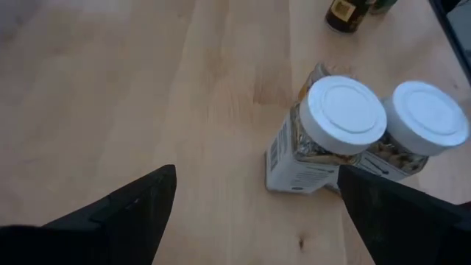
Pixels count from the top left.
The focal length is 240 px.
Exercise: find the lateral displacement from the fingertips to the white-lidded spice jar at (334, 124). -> right: 4.1 cm
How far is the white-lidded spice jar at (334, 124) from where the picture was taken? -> 12.6 cm
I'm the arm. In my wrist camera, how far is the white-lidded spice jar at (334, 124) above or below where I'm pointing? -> up: 1.8 cm
